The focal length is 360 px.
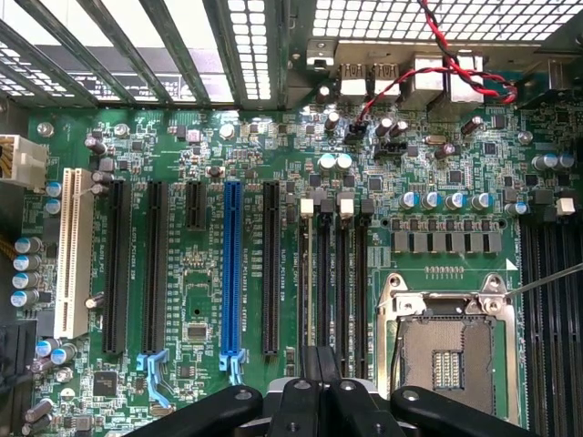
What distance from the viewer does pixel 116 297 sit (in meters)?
0.19

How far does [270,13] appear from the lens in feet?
0.39

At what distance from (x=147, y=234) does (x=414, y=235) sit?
14.5cm

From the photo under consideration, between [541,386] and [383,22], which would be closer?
[383,22]

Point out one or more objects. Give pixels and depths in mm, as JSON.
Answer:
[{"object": "open CPU socket", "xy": [446, 350], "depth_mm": 193}, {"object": "ram", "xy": [302, 283], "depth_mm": 195}]

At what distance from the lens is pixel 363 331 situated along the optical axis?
193 millimetres

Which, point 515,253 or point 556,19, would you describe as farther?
point 515,253

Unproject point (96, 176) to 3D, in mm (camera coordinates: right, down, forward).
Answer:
(-102, -25, 187)

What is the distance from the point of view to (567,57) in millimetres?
181

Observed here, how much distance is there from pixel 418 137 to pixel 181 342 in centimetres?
17.4

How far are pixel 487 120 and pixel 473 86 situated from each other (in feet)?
0.40

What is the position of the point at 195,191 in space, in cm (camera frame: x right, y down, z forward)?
(-5.2, -1.7, 19.4)

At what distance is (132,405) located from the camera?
0.615 feet

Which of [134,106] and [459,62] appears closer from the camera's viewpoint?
[459,62]

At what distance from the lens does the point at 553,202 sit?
197 mm

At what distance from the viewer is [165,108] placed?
201 millimetres

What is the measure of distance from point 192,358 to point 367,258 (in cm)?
10.8

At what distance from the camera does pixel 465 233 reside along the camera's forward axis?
0.20 metres
